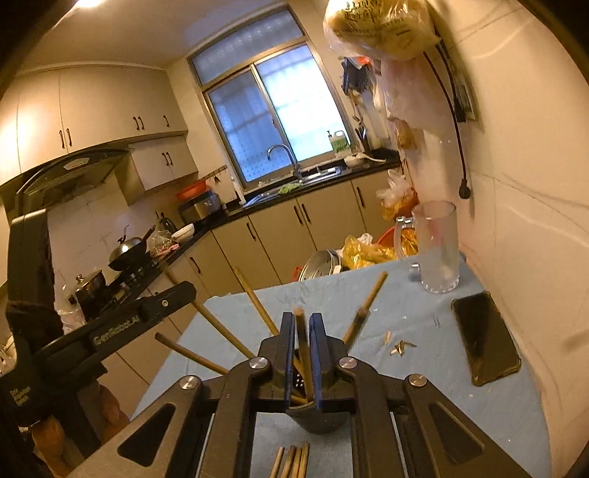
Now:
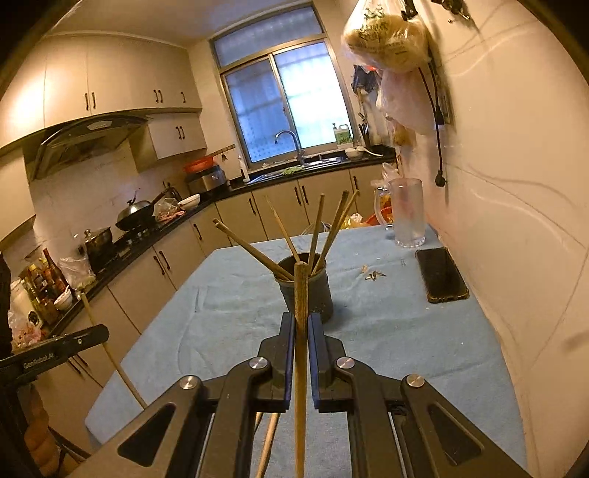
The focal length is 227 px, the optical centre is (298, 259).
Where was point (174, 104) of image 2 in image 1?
[157, 129]
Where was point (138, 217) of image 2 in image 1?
[130, 256]
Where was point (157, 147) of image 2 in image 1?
[144, 177]
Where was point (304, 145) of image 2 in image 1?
[299, 158]
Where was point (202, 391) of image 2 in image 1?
on the gripper
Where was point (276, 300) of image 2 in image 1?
hidden
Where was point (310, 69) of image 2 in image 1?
[296, 75]
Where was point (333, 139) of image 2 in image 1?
[330, 148]
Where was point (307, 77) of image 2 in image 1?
[294, 84]
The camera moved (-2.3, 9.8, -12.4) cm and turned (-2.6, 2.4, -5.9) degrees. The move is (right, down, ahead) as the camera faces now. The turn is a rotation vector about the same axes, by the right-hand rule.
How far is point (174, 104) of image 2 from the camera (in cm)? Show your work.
Same point in image 1: (157, 129)
Lens distortion: too large to triangulate
Depth: about 137.8 cm
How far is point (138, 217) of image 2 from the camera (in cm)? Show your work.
Same point in image 1: (130, 256)
Lens distortion: too large to triangulate
Depth: about 118.3 cm
